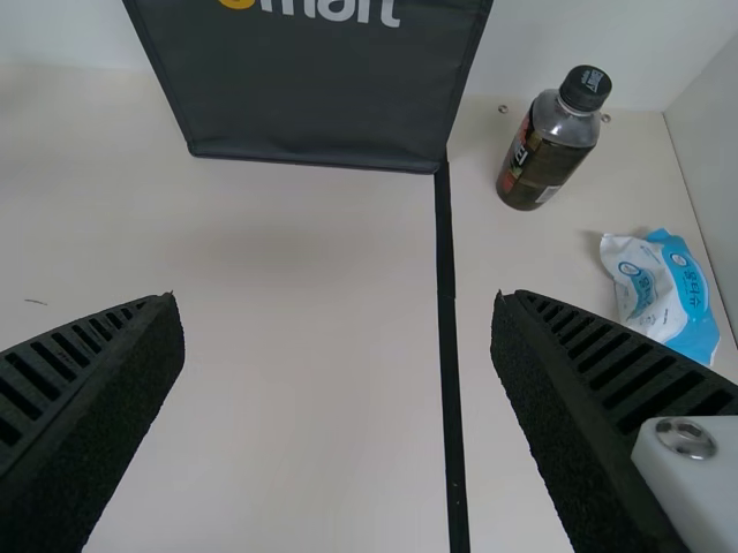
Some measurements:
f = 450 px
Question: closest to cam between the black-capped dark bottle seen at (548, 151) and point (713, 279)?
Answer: The black-capped dark bottle seen at (548, 151), by the look of it.

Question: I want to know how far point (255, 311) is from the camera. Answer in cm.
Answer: 45.2 cm.

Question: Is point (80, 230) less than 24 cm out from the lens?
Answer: no

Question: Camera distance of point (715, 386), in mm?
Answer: The camera is 72 mm from point (715, 386).

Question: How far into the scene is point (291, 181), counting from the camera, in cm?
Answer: Looks like 52.0 cm.

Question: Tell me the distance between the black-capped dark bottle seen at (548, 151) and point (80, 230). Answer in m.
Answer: Around 0.485 m, point to point.

